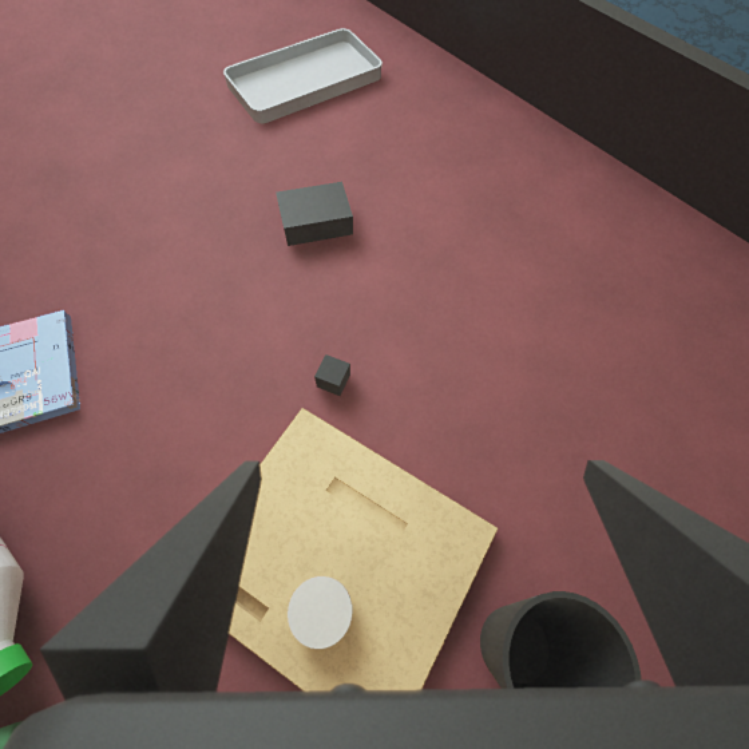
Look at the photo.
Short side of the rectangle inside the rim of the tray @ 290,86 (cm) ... 8
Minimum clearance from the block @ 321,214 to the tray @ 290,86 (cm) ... 13
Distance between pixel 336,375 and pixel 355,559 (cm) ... 13
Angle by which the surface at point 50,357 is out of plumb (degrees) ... 90
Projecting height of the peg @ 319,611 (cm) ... 2
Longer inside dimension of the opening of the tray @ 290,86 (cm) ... 16
